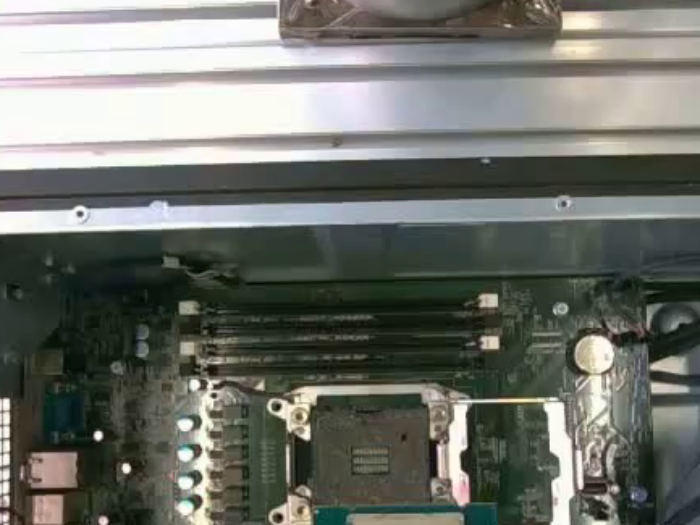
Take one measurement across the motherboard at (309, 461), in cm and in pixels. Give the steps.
Actual size ≈ 30.3 cm
Edge pixels: (25, 463), (650, 460)
Size in the image = √((650 - 25)² + (463 - 460)²) = 625 px
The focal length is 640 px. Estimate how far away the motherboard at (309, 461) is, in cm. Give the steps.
Distance from the camera = focal length · actual size / size in the image = 640 · 30.3 / 625 = 31.0 cm
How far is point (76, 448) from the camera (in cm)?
30.9
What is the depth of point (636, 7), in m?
0.366
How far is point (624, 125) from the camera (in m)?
0.355
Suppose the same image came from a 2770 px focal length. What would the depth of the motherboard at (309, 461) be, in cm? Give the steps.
Distance from the camera = focal length · actual size / size in the image = 2770 · 30.3 / 625 = 134.3 cm
